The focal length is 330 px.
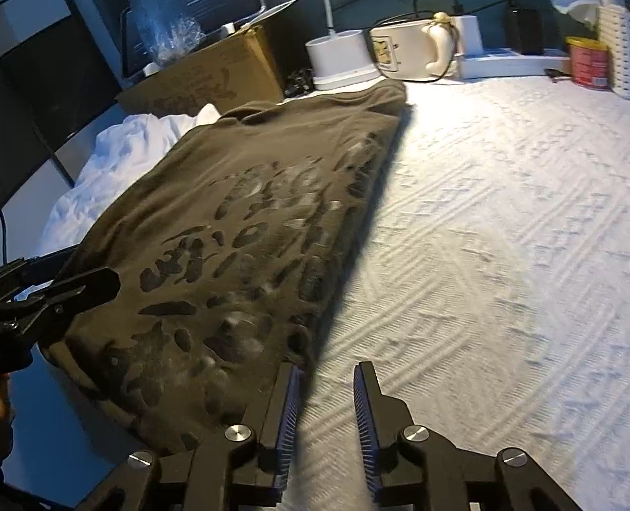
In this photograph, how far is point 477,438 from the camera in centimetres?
9.4

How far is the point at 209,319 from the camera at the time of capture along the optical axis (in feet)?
0.519

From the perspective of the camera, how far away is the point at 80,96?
0.454m

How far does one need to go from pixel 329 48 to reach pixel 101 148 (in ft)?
1.235

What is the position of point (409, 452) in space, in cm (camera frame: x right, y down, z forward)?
(2.3, 4.7, 6.6)

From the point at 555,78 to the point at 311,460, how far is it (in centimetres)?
48.2

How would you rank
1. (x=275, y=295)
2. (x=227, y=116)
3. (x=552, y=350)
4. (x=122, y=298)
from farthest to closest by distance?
(x=227, y=116), (x=122, y=298), (x=275, y=295), (x=552, y=350)

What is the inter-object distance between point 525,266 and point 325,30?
49.2 centimetres

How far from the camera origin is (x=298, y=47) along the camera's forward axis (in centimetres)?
47.9

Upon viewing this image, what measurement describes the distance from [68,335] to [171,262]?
0.315 ft

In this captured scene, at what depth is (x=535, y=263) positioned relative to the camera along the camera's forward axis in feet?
0.451

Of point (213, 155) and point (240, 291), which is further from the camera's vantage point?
point (213, 155)

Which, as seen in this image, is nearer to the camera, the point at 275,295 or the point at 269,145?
the point at 275,295

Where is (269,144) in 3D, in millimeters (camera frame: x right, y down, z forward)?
(-42, -102, 287)

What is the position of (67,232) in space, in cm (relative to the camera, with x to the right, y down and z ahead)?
(-30.6, -3.6, 31.9)

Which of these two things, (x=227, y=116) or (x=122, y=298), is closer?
(x=122, y=298)

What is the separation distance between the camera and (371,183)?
0.205 m

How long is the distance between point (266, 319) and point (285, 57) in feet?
1.577

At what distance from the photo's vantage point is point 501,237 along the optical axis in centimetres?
15.6

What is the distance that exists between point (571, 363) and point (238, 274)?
0.551ft

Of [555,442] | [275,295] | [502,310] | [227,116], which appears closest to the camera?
[555,442]

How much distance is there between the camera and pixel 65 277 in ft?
0.640

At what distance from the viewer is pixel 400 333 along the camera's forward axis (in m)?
0.139
